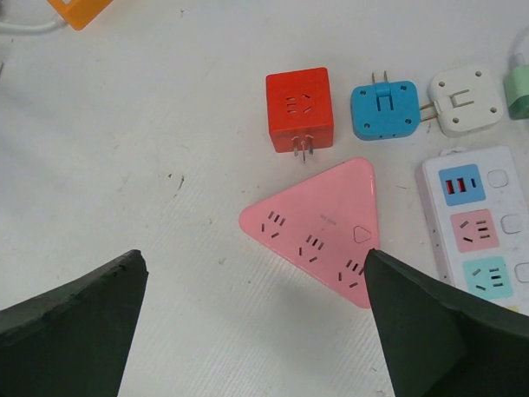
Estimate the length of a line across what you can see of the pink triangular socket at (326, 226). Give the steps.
Physical size ≈ 11.4 cm
Edges: (300, 268), (369, 162)
Size in pixels = √((369 − 300)² + (268 − 162)²) = 126 px
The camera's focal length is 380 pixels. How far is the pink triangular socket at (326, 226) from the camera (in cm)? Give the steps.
Distance from the camera = focal length × physical size ÷ size in pixels = 380 × 11.4 ÷ 126 = 34.4 cm
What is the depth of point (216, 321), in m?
0.378
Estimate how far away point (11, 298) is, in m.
0.423
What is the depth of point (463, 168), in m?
0.335
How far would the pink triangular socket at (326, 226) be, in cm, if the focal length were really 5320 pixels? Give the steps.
Distance from the camera = focal length × physical size ÷ size in pixels = 5320 × 11.4 ÷ 126 = 481.3 cm
